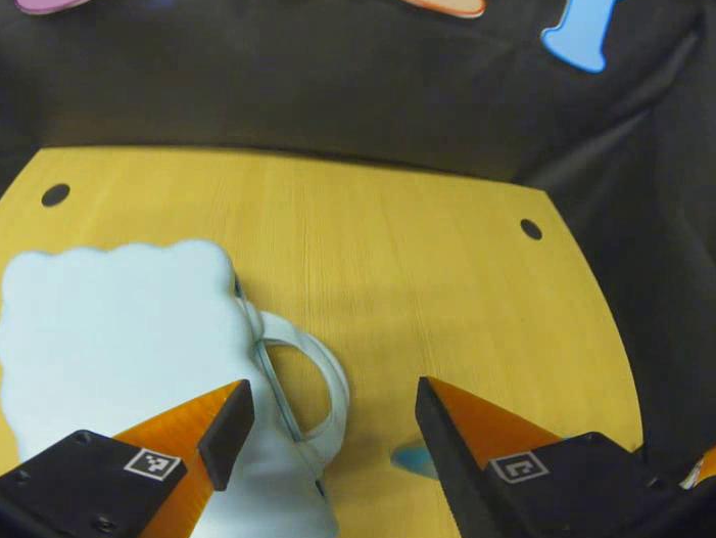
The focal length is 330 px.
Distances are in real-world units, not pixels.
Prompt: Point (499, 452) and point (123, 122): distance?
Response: Around 0.604 m.

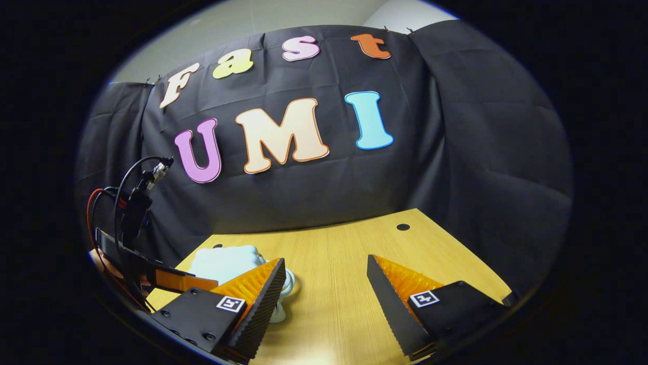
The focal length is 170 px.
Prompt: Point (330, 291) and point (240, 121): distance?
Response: Around 0.800 m.

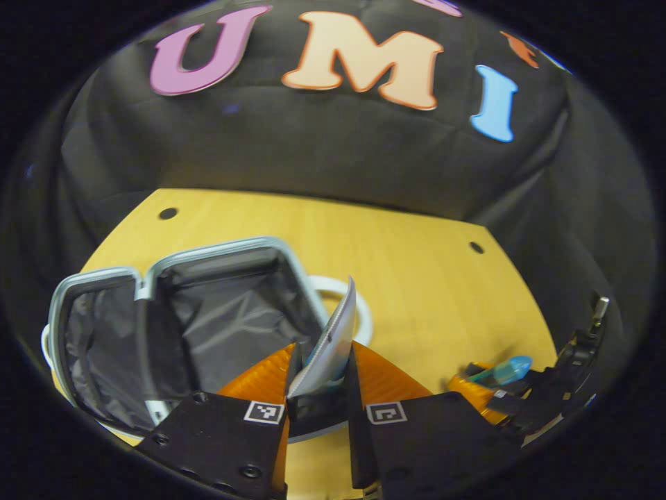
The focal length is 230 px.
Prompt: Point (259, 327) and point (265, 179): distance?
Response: Around 0.427 m.

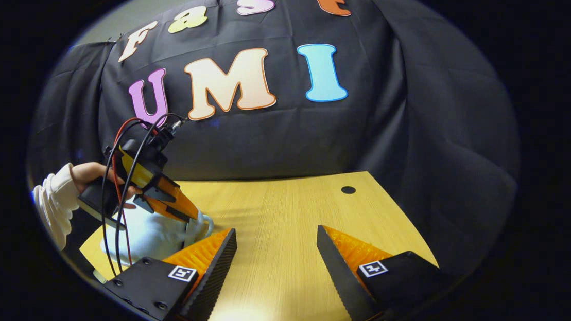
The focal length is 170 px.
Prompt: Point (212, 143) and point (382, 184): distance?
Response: Around 0.850 m.

